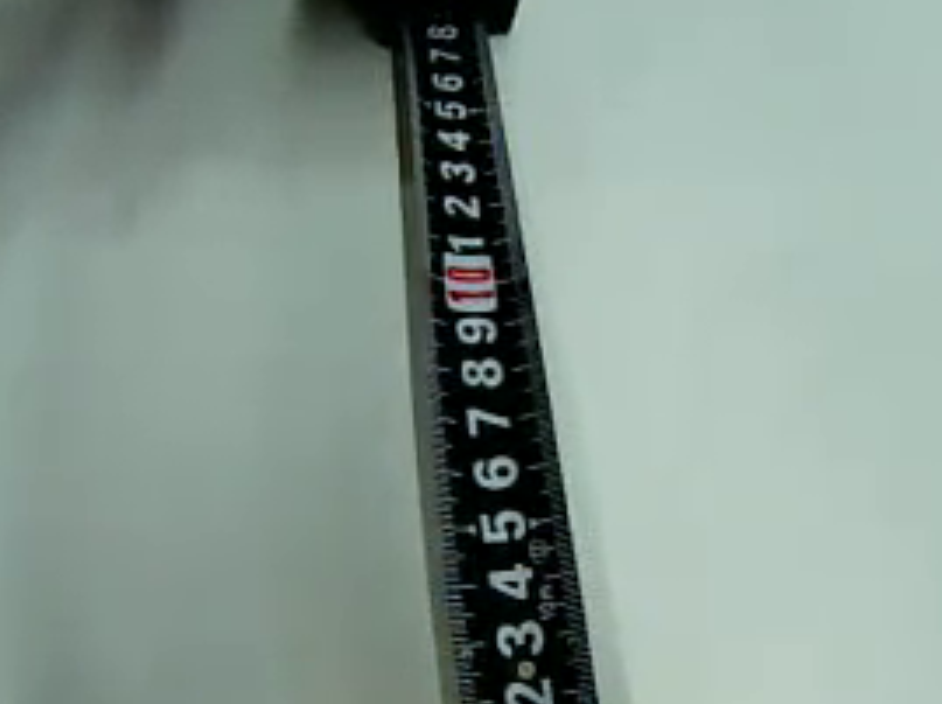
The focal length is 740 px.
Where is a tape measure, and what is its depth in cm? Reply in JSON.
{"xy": [506, 562], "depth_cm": 12.1}
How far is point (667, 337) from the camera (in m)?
0.157
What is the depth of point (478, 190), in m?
0.147
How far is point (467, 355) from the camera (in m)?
0.133
